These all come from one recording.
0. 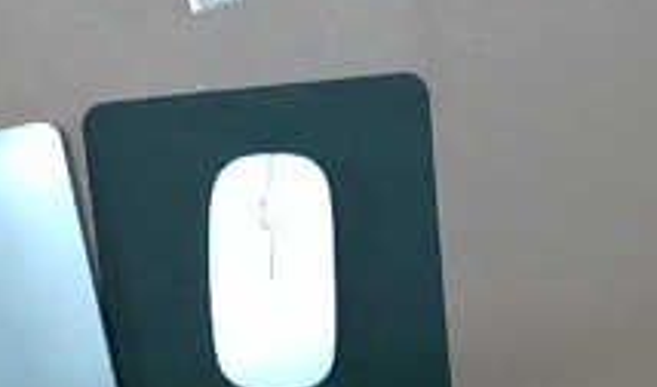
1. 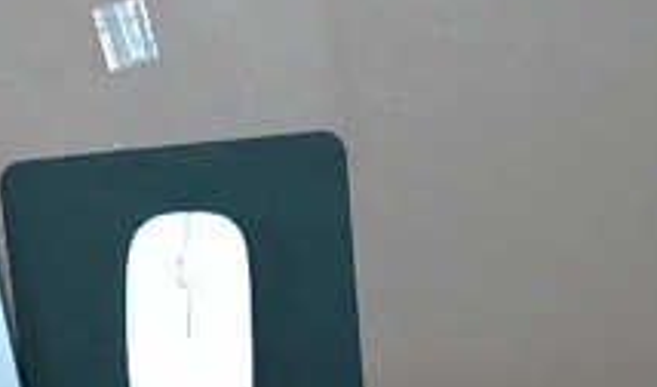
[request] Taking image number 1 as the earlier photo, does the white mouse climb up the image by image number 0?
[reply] yes
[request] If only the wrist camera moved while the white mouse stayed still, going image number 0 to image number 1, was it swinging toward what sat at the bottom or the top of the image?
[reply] the top
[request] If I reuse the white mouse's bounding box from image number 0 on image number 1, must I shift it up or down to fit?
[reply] down
